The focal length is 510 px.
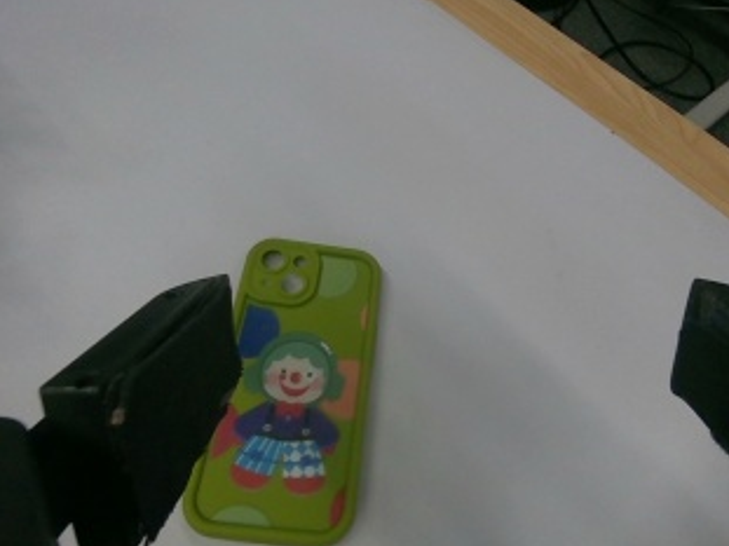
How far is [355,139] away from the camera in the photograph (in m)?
0.350

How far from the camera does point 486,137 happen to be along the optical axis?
0.360m

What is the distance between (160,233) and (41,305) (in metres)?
0.070

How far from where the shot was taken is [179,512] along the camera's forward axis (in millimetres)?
234

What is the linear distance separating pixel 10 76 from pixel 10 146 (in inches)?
2.49

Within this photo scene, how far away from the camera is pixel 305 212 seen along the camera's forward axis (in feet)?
1.042

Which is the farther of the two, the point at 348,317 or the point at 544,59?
the point at 544,59

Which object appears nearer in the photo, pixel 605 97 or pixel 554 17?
pixel 605 97

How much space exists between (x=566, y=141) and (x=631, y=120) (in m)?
0.097

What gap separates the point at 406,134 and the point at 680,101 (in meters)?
1.382

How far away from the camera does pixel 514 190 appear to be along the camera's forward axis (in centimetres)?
33.8

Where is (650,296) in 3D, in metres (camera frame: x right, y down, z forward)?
(0.178, 0.015, 0.304)

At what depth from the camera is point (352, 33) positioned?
40.4cm

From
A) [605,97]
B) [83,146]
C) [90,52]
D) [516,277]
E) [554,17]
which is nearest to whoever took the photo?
[516,277]

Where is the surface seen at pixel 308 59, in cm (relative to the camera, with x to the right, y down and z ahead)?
(-4.1, -16.0, 38.6)

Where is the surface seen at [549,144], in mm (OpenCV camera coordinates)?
(136, -94, 362)

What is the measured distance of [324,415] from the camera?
24.6 centimetres

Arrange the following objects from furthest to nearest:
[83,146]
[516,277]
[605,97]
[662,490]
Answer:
[605,97], [83,146], [516,277], [662,490]

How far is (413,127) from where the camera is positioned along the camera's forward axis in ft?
1.180

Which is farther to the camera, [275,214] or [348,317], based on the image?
[275,214]

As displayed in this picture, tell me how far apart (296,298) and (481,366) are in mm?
107

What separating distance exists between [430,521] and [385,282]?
128mm

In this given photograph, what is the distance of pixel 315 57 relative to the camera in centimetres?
38.7
